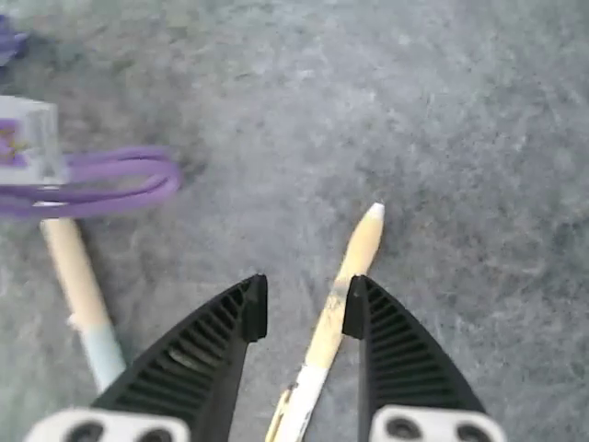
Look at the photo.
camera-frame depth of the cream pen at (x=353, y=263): 0.170 meters.
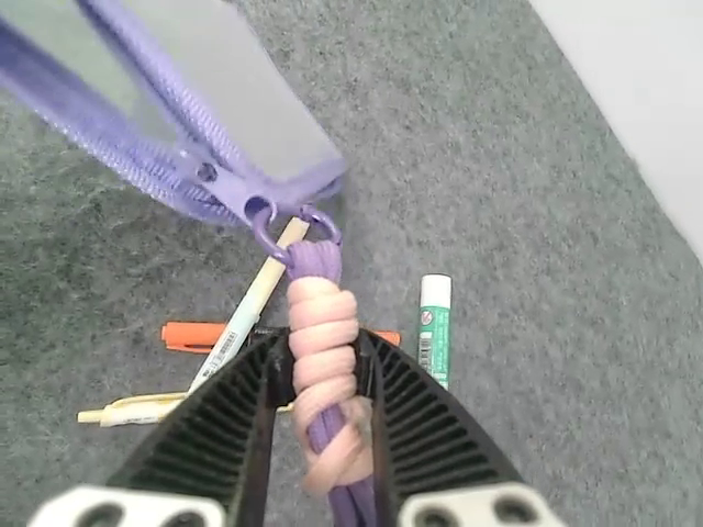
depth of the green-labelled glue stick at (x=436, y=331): 0.313 meters.
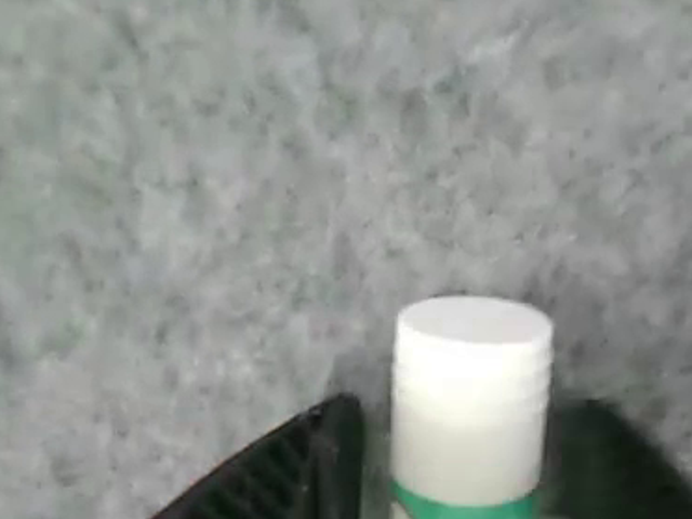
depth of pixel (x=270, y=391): 0.117 meters.
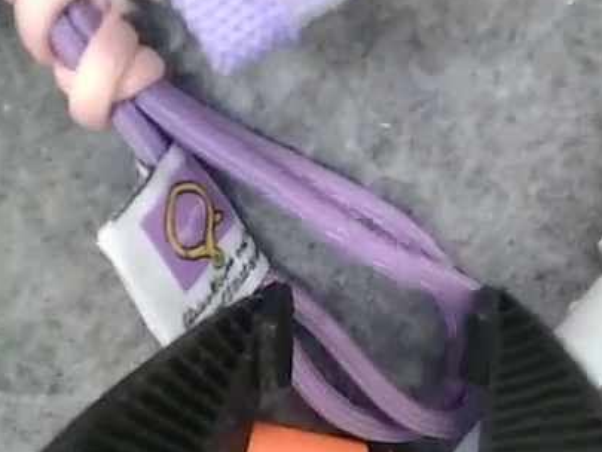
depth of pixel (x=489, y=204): 0.121 meters.
